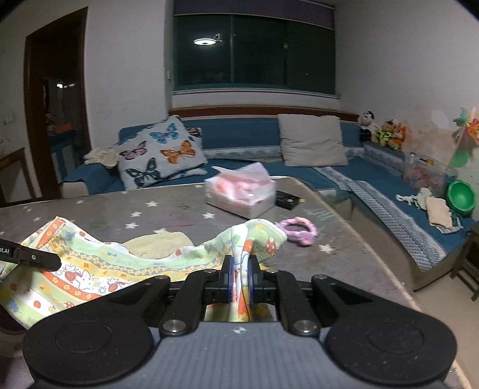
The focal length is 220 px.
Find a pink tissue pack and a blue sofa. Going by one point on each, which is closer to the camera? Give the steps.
Pink tissue pack: at (239, 191), depth ≈ 40.7 cm
Blue sofa: at (239, 135), depth ≈ 178.6 cm
Comparison: 40.7 < 178.6
Closer: pink tissue pack
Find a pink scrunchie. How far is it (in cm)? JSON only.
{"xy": [299, 230], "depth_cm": 37.0}
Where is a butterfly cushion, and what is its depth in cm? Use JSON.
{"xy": [159, 153], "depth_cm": 142.5}
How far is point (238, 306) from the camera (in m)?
0.10
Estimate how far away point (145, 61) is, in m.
1.48
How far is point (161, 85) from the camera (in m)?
1.62
